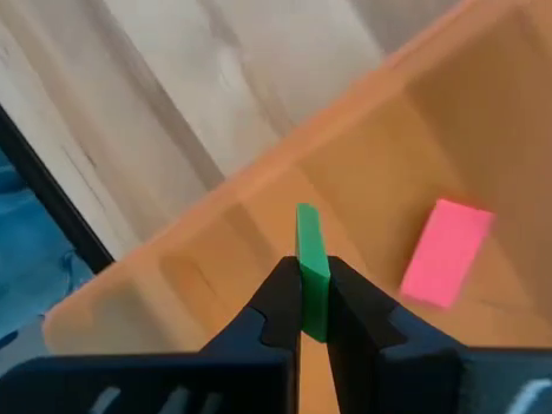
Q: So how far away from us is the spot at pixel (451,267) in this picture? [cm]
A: 15.9cm
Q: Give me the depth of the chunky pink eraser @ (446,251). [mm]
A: 158mm
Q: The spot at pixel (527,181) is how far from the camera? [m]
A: 0.145m
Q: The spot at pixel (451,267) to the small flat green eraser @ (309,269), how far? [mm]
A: 92mm
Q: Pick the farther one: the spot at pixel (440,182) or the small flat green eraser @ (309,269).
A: the spot at pixel (440,182)
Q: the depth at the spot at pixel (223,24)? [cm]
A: 16.3cm
